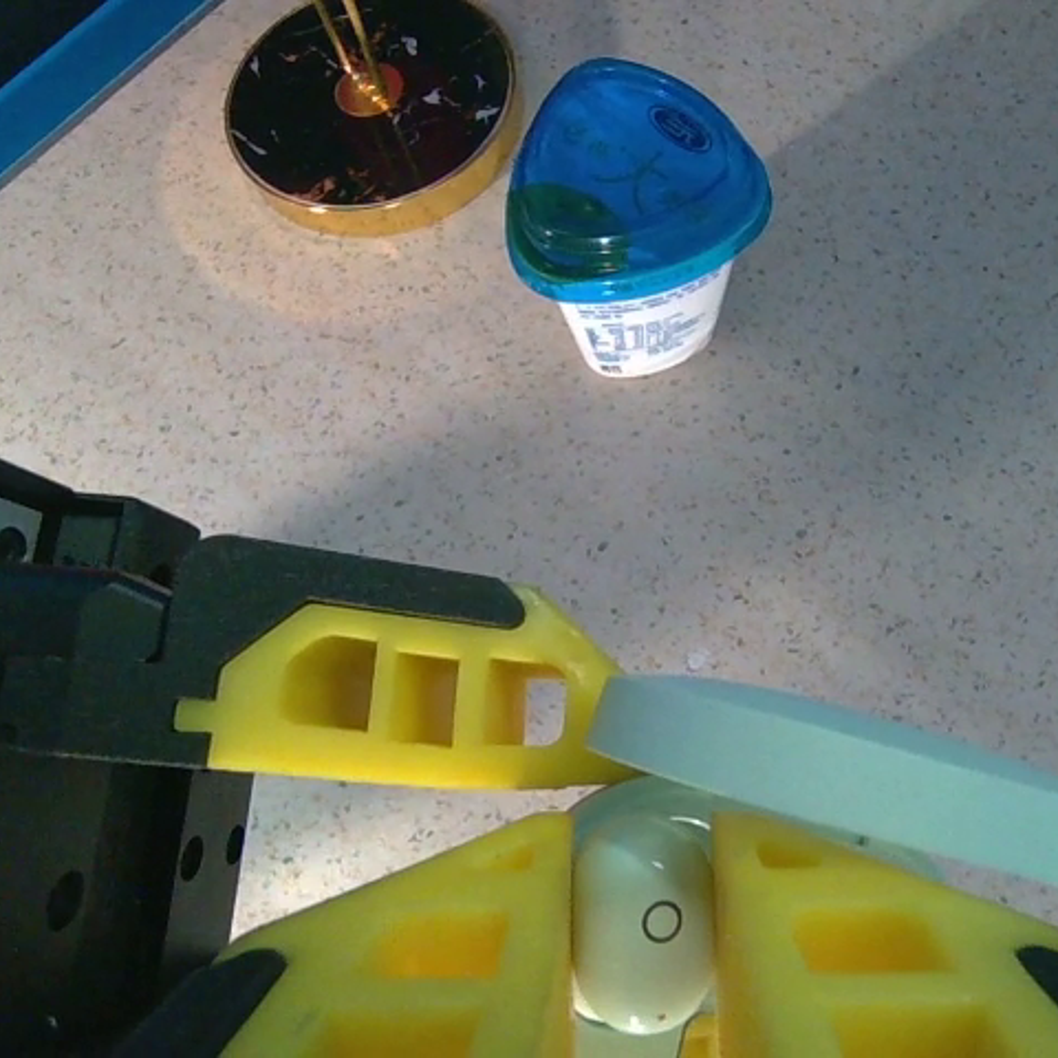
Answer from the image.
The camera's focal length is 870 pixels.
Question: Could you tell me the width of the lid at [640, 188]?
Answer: Just about 9.4 centimeters.

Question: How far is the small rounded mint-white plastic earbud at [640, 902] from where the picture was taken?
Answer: The camera is 8.7 centimeters from the small rounded mint-white plastic earbud at [640, 902].

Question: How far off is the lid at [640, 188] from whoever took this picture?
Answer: Somewhere near 31.3 centimeters.

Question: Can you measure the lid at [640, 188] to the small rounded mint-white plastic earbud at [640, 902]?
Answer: Looks like 27.9 centimeters.

